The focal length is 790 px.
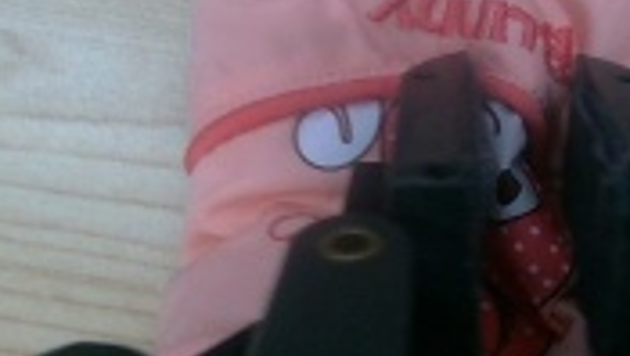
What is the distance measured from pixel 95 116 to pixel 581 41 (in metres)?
0.081

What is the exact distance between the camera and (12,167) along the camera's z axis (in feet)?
0.451

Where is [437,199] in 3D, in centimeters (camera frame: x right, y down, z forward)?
(1.2, 0.2, 7.5)

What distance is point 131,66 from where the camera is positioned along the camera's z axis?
0.141m

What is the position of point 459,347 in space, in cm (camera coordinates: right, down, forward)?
(1.4, 1.6, 7.7)

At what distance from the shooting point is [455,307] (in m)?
0.076

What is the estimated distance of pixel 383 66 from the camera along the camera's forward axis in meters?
0.105

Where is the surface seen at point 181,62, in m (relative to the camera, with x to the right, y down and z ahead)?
(-0.023, -0.020, 0.140)

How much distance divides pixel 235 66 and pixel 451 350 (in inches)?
2.07

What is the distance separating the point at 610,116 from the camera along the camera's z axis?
8.4cm

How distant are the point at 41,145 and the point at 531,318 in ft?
0.284

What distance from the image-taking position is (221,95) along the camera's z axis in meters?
0.109

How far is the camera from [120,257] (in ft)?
0.431

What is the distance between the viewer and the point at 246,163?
102 mm

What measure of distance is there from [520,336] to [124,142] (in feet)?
0.247

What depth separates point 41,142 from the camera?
0.138 metres
